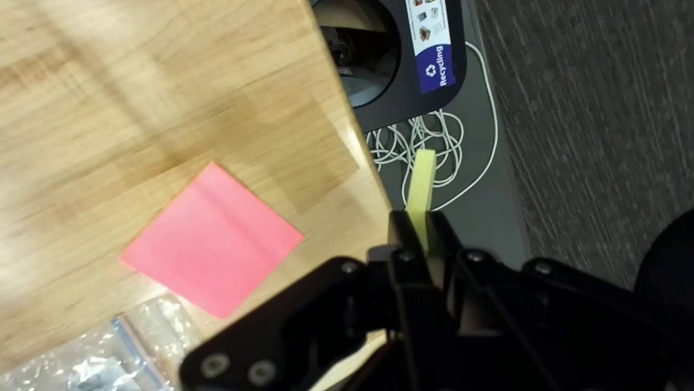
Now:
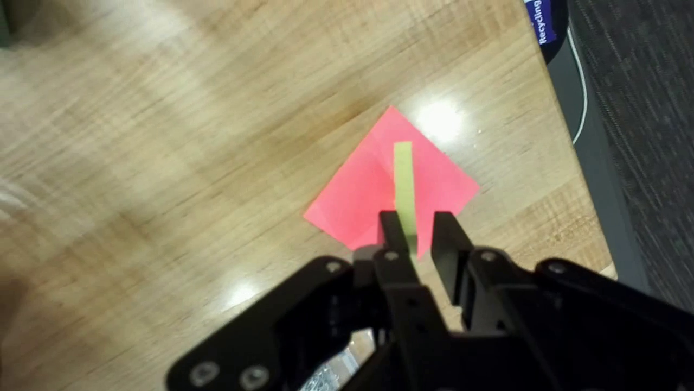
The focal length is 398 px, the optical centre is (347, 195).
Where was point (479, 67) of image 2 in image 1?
[296, 132]
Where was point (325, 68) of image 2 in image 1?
[139, 121]
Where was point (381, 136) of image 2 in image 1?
[200, 187]
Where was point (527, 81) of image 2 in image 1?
[343, 147]
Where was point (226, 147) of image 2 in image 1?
[31, 188]
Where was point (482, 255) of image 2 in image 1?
on the gripper
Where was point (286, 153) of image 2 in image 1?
[98, 198]
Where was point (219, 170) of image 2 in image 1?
[23, 210]
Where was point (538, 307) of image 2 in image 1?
on the gripper
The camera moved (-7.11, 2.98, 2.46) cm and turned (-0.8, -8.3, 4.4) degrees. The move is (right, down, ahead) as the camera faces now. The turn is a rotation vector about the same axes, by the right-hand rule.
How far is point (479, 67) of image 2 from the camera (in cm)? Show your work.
Same point in image 1: (296, 132)
Lens distortion: small
Corrected for the turn = (296, 132) rotated by (0.8, 8.3, -4.4) degrees = (349, 129)
Disparity in x = 349 − 479 = -130 px
Pixels from centre = 349 − 347 = 2 px
Depth = (focal length × move right − pixels from centre × move ahead) ÷ disparity = (398 × (-7.11) − 2 × 2.46) ÷ (-130) = (-2829.78 − 4.92) ÷ (-130) = -2834.7 ÷ (-130) = 21.8 cm
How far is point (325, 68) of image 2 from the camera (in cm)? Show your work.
Same point in image 1: (139, 121)
Lens distortion: small
Corrected for the turn = (139, 121) rotated by (0.8, 8.3, -4.4) degrees = (202, 133)
Disparity in x = 202 − 325 = -123 px
Pixels from centre = 202 − 347 = -145 px
Depth = (focal length × move right − pixels from centre × move ahead) ÷ disparity = (398 × (-7.11) − (-145) × 2.46) ÷ (-123) = (-2829.78 − (-356.7)) ÷ (-123) = -2473.08 ÷ (-123) = 20.1 cm
